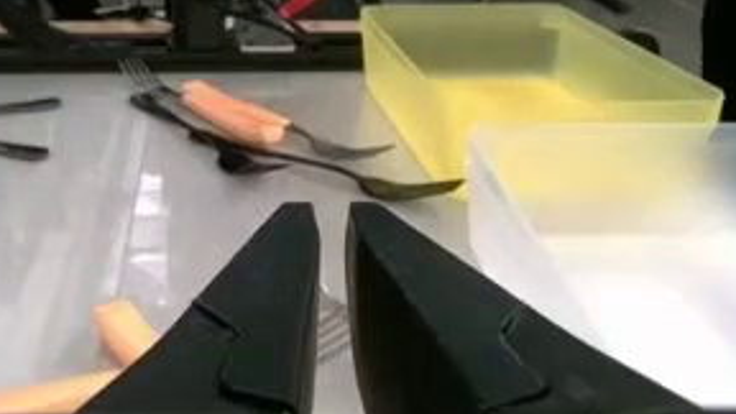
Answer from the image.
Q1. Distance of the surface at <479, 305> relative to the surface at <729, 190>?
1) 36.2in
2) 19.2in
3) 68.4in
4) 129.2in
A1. 2

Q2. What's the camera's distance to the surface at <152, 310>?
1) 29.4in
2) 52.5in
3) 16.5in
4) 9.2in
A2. 3

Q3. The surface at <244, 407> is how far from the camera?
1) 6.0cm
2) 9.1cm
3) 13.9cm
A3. 1

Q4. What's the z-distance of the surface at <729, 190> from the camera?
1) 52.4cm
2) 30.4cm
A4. 1

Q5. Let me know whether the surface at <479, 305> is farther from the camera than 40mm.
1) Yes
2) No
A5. 1

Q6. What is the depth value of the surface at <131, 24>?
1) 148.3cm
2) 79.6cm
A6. 2

